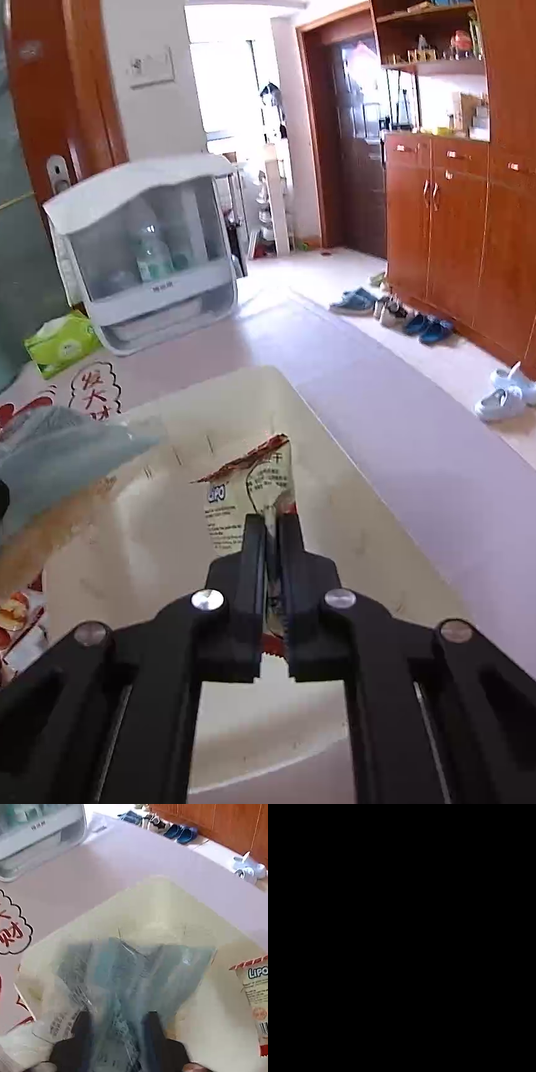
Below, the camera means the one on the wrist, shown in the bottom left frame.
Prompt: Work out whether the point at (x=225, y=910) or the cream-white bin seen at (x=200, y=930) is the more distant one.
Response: the point at (x=225, y=910)

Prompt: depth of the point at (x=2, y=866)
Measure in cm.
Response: 48.8 cm

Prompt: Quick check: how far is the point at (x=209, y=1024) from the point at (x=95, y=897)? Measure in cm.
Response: 29.4 cm

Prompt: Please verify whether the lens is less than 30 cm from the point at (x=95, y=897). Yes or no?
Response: no

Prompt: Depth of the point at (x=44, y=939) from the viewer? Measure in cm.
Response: 29.6 cm

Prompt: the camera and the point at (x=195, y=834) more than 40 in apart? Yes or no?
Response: yes

